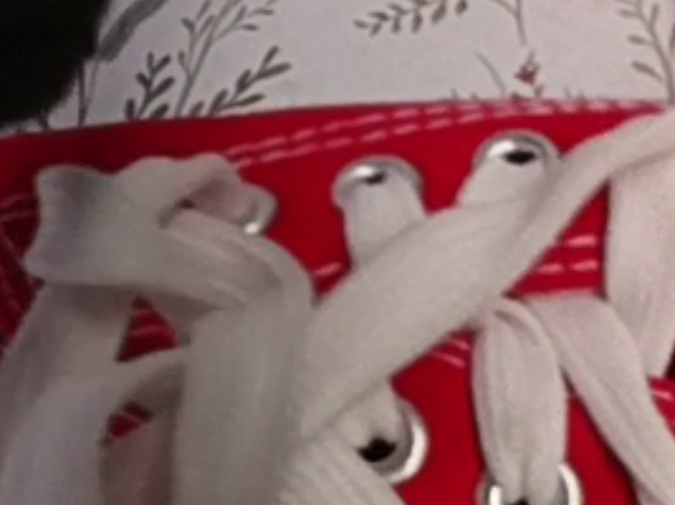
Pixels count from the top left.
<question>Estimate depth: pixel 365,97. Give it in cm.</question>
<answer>approx. 16.6 centimetres</answer>
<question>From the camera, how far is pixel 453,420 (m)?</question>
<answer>approx. 0.083 metres</answer>
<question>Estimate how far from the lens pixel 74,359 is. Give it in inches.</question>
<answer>approx. 2.8 inches</answer>
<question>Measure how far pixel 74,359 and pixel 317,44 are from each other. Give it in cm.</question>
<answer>approx. 12.0 centimetres</answer>
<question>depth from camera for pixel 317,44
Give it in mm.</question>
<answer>approx. 176 millimetres</answer>
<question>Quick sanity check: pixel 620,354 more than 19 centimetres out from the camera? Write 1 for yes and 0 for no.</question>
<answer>0</answer>
